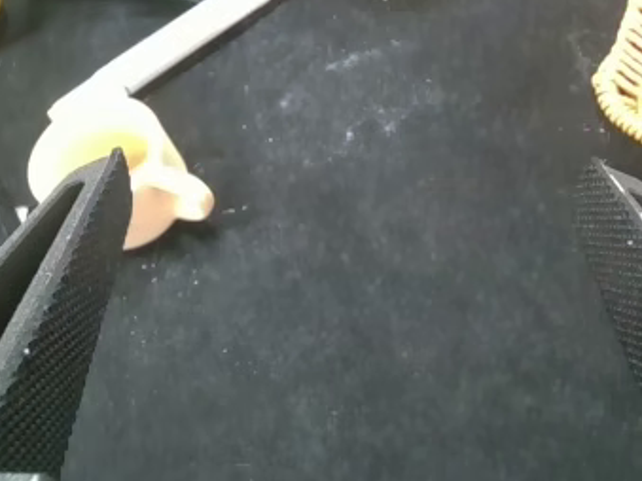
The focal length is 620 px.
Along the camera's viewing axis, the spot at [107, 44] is 0.320 meters out.
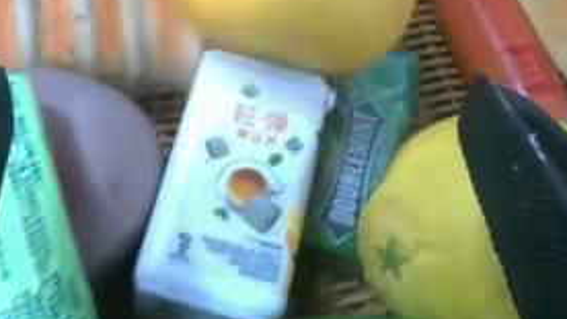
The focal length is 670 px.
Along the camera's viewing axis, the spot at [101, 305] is 0.187 meters out.
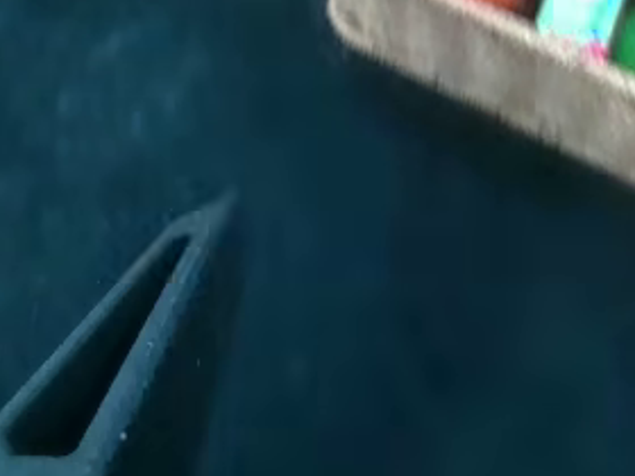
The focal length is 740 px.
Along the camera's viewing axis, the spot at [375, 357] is 0.305 meters out.
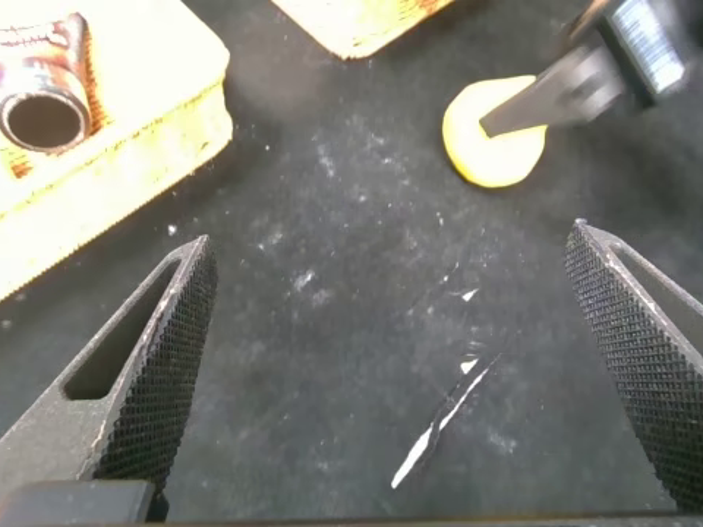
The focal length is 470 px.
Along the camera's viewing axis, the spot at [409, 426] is 0.269 meters out.
